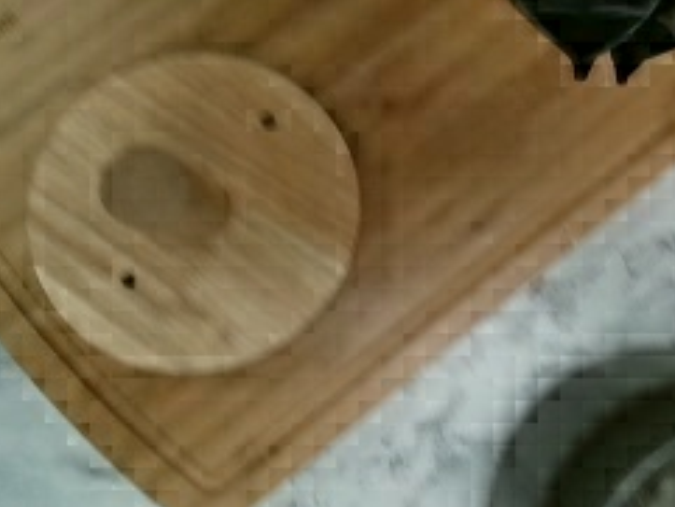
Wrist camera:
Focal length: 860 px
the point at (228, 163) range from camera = 38.9 cm
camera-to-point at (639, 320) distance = 40.8 cm
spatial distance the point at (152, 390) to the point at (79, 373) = 3.4 cm
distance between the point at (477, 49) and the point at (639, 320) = 15.4 cm
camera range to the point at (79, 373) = 41.2 cm
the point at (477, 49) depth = 40.7 cm
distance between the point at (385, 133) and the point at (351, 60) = 3.9 cm
